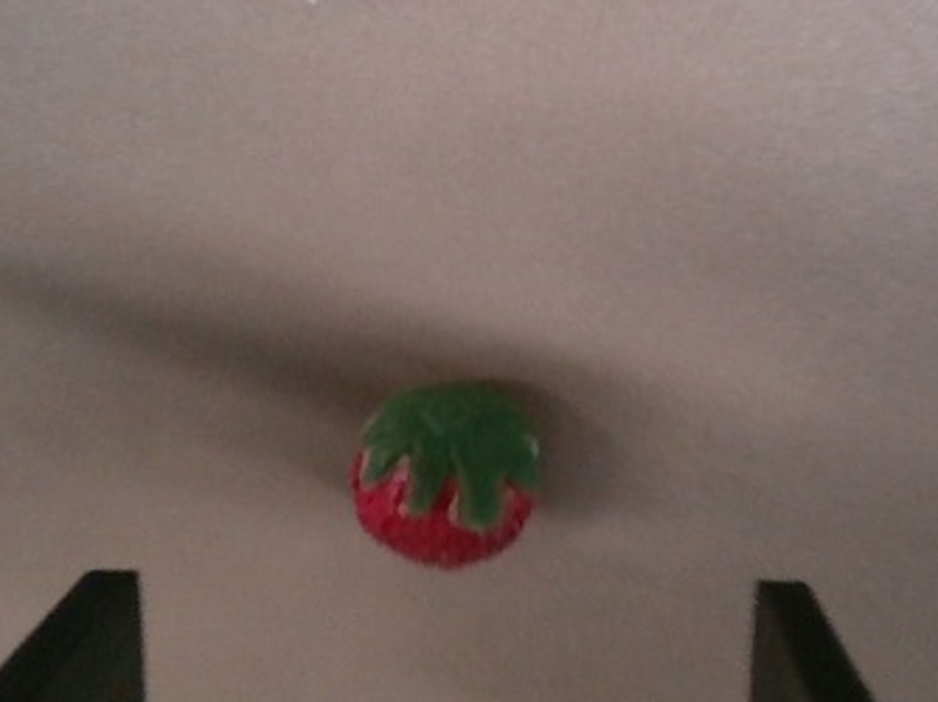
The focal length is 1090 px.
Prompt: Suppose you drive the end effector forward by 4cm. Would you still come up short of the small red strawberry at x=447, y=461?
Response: No

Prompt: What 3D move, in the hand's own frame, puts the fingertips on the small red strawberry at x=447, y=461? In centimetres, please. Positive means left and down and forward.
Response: +0.1, -2.3, +1.8

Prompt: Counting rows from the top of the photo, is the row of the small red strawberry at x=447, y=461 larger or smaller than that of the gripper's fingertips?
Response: Smaller

